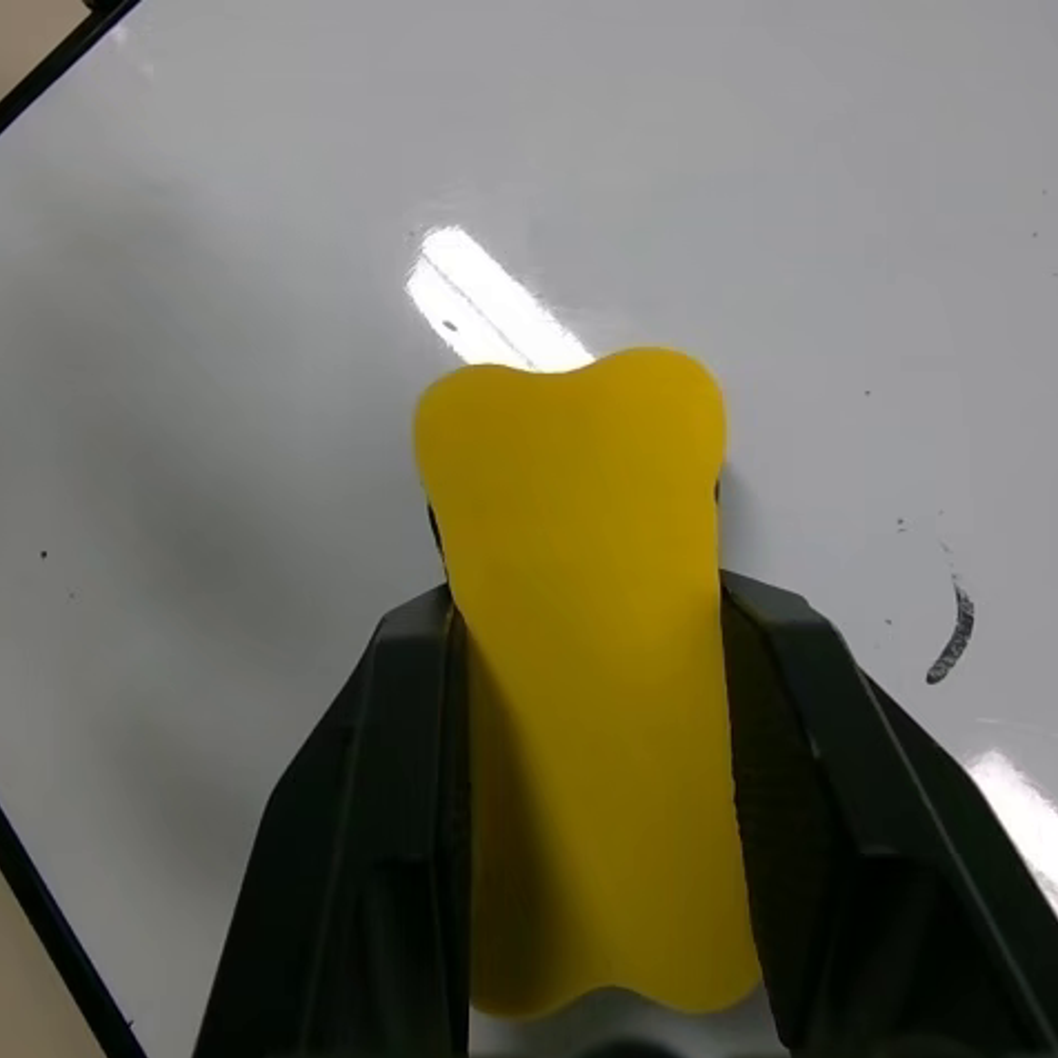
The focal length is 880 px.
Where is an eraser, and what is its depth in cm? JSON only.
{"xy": [587, 667], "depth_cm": 8.9}
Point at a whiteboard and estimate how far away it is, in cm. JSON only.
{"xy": [241, 334], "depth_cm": 13.5}
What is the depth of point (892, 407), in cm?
11.6
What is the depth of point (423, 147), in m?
0.137
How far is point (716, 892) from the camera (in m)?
0.085
